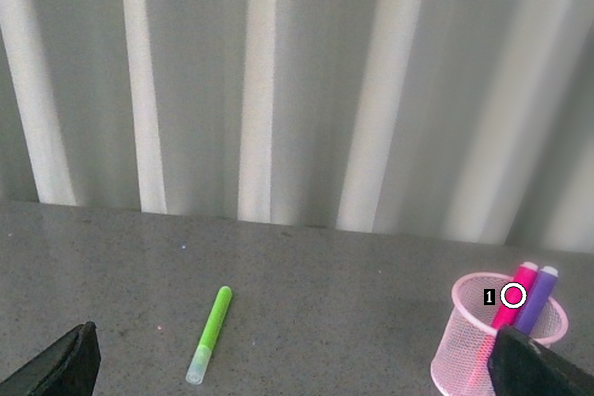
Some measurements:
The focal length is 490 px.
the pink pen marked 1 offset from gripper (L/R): 8.6 in to the right
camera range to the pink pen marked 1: 16.0 in
